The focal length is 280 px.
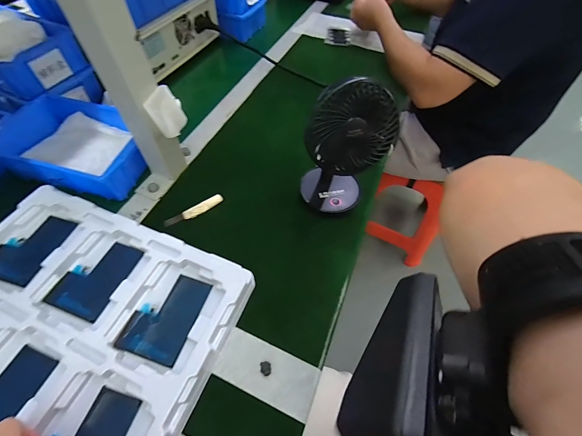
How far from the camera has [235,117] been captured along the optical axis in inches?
21.62

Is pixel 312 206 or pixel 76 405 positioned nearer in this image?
pixel 76 405

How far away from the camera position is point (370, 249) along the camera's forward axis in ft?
3.61

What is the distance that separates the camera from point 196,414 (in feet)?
0.93

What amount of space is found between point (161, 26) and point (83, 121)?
0.25 m

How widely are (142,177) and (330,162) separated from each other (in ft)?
1.01

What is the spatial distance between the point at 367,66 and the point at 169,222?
0.56 metres

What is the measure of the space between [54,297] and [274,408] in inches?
10.71

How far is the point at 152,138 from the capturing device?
375mm

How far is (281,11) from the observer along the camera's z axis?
950mm

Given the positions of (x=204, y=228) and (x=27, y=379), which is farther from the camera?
(x=204, y=228)

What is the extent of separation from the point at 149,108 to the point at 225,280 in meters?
0.23

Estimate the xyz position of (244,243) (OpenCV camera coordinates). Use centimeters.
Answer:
(-8.3, 4.5, 49.7)

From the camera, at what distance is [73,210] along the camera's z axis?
1.220ft

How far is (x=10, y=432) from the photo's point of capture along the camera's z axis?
214 mm

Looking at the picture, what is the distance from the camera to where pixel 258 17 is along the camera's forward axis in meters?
0.71

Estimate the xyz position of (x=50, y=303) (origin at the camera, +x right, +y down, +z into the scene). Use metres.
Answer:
(-0.267, 0.095, 0.310)

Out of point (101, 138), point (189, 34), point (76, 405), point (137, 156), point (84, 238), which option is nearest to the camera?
point (76, 405)

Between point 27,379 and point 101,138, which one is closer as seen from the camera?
point 27,379

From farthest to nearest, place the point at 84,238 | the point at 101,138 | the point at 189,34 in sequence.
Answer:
the point at 189,34 → the point at 101,138 → the point at 84,238

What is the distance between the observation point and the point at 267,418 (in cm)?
28.1

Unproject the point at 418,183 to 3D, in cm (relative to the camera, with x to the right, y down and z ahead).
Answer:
(40.6, -11.0, 89.3)

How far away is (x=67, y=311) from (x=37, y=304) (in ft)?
0.11
